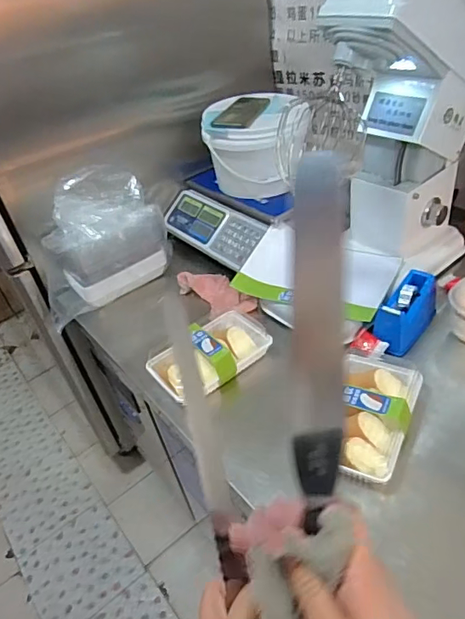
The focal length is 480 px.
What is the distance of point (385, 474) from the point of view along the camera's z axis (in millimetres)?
628

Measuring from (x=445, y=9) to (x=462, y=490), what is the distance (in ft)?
2.282

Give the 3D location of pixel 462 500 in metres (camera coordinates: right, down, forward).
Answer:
(0.299, 0.250, 0.626)

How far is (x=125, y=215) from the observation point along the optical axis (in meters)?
1.003

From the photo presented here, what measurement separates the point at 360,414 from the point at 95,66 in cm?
132.3

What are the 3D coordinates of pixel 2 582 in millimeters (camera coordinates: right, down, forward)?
(-669, 795, 1344)

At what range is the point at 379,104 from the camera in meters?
0.855

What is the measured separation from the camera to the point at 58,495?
61.91 inches

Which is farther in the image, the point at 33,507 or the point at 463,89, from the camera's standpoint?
the point at 33,507

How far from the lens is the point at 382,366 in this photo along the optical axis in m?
0.743

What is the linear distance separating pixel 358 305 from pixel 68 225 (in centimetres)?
59.0

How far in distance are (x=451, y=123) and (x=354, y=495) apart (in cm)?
63.7

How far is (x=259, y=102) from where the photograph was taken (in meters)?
1.043

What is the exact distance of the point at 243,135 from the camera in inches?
39.37

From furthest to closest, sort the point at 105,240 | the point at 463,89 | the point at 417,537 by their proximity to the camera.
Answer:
1. the point at 105,240
2. the point at 463,89
3. the point at 417,537

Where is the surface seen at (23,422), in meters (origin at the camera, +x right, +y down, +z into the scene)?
(-0.825, 0.446, 1.843)

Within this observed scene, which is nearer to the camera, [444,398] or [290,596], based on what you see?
[290,596]

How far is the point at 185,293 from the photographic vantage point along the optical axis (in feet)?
3.413

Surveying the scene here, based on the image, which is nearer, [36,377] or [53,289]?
[53,289]

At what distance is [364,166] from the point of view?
927 mm

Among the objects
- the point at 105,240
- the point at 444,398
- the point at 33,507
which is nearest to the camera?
the point at 444,398

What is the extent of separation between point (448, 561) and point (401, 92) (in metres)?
0.723

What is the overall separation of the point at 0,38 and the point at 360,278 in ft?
5.712
